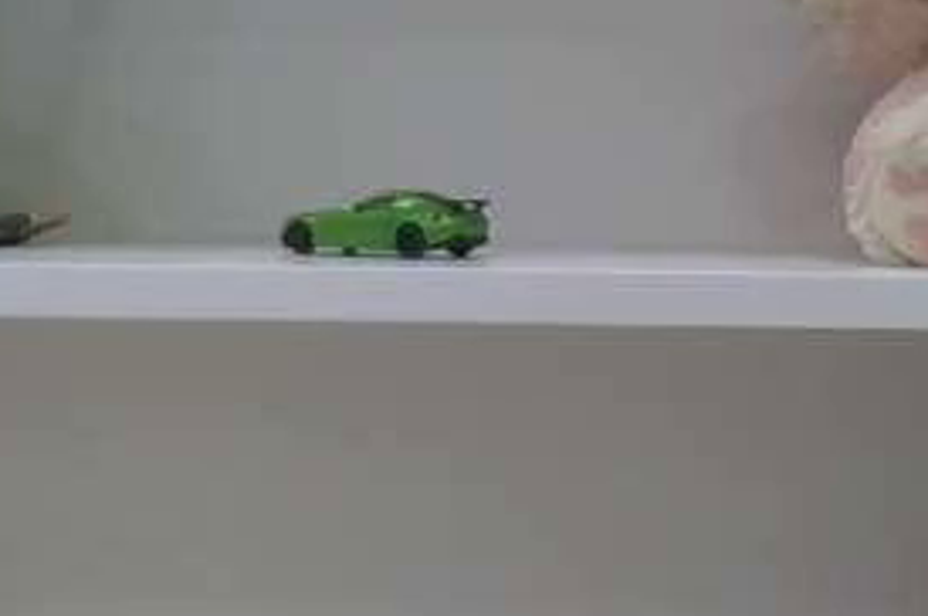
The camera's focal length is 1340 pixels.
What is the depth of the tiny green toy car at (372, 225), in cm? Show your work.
Actual span ≈ 8.1 cm
Endpoints: (282, 225), (489, 225)
Apparent span = 489 - 282 = 207 px
Distance = focal length · actual span / apparent span = 1340 · 8.1 / 207 = 52.4 cm
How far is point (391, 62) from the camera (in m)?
0.655
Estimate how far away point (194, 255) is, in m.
0.518
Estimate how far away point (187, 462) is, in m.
0.690
